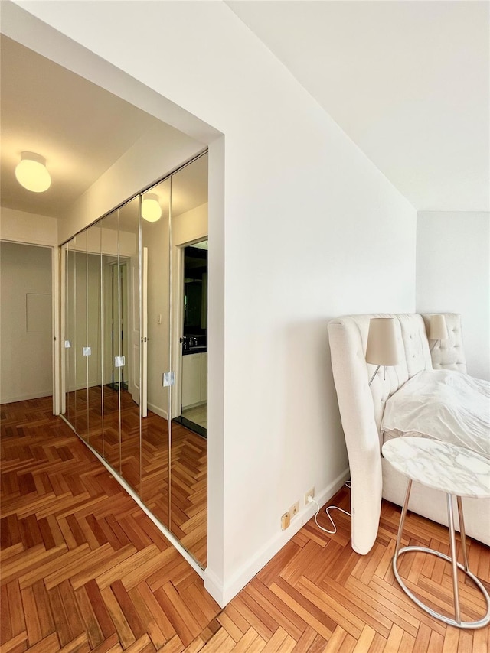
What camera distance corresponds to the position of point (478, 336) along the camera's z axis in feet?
10.9

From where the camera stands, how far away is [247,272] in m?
1.27

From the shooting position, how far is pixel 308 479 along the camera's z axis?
1.74 meters

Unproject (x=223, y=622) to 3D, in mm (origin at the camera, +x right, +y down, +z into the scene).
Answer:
(-92, 1243, 1164)

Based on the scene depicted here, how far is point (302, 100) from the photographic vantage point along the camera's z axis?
5.17 feet

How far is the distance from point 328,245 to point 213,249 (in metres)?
0.93

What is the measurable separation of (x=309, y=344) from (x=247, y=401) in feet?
1.94

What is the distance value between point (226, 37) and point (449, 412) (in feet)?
7.18

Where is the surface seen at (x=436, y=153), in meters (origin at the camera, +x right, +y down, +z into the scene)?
(1.55, -1.40, 2.24)

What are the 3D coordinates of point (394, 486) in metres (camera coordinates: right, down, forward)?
(0.98, 1.06, 1.82)

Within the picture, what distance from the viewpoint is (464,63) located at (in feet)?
4.60

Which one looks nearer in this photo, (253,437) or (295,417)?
(253,437)

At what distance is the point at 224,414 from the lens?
3.95 feet

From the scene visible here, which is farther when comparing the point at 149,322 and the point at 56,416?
the point at 56,416

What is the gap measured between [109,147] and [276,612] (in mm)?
2919

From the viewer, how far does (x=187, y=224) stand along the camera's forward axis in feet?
5.02

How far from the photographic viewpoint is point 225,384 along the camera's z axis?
1201 millimetres

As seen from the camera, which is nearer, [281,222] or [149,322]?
[281,222]

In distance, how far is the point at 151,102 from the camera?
1.03 meters

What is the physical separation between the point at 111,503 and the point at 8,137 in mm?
2658

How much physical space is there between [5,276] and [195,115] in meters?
4.16

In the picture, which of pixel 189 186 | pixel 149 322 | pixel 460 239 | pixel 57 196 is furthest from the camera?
pixel 460 239

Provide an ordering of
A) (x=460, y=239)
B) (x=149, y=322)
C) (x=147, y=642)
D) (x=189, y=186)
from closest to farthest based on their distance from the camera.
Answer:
(x=147, y=642) → (x=189, y=186) → (x=149, y=322) → (x=460, y=239)
